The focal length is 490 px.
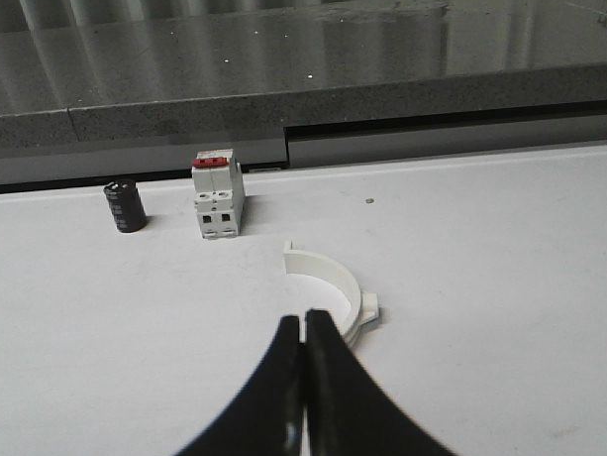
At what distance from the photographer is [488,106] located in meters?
0.522

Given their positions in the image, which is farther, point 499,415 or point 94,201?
point 94,201

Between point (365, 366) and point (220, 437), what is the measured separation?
0.265 m

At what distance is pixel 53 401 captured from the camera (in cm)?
31.8

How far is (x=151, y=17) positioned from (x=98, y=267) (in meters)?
1.007

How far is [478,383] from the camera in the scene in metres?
0.301

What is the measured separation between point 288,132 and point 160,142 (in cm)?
14.6

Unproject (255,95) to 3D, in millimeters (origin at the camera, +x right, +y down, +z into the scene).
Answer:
(-51, -141, 517)

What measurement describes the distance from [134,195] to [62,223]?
0.103 meters

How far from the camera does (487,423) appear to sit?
0.278 metres

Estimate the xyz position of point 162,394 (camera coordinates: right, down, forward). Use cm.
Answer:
(-9.0, 10.6, 31.6)

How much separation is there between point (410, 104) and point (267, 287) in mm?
262

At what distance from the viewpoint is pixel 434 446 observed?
2.55 inches

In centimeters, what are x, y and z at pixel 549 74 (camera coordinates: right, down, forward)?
(25.2, -15.7, 50.3)

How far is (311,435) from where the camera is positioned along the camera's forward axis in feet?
0.312

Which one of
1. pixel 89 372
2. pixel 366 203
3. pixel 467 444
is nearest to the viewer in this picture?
pixel 467 444

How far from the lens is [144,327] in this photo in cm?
37.0

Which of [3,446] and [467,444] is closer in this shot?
[467,444]

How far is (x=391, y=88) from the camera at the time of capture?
512 mm

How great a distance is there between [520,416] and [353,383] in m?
0.241

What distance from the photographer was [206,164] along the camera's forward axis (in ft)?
1.454

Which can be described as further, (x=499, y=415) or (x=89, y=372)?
(x=89, y=372)

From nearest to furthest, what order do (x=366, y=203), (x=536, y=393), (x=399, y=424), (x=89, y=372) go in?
(x=399, y=424), (x=536, y=393), (x=89, y=372), (x=366, y=203)
